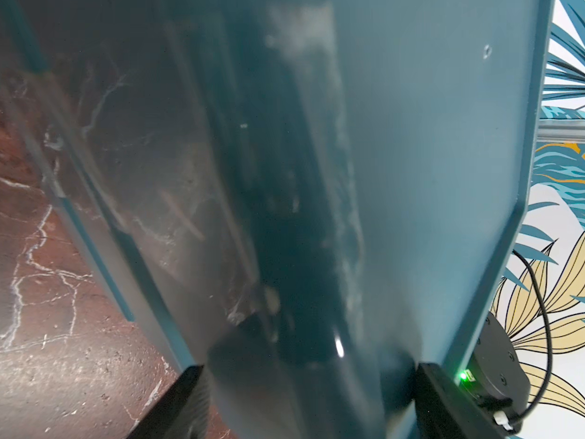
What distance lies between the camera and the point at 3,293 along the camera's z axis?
0.670 feet

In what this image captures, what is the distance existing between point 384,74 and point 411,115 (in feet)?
0.049

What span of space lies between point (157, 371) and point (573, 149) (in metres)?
0.830

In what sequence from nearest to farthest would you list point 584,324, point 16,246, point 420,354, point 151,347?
point 420,354
point 16,246
point 151,347
point 584,324

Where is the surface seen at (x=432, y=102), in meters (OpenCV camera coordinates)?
(0.035, -0.027, 0.075)

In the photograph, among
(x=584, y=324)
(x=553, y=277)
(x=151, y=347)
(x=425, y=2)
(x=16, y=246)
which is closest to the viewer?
(x=425, y=2)

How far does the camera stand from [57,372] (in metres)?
0.234

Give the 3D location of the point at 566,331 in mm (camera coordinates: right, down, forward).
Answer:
(507, 193, 567)

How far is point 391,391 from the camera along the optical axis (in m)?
0.087

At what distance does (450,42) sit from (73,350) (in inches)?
11.20

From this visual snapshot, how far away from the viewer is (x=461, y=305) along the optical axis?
4.91 inches

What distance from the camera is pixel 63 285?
8.87 inches

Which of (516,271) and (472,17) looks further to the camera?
(516,271)

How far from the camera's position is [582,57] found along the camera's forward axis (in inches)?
18.67

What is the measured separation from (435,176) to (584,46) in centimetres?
61.3

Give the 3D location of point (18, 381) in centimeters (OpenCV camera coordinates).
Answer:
(-17.6, 9.7, 22.0)

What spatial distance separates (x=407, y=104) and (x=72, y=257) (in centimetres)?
24.0

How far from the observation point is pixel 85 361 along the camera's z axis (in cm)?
24.5

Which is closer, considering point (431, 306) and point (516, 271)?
point (431, 306)

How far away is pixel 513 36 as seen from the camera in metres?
0.108

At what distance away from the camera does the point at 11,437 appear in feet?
0.734

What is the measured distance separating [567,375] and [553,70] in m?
0.511

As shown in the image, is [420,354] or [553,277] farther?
[553,277]
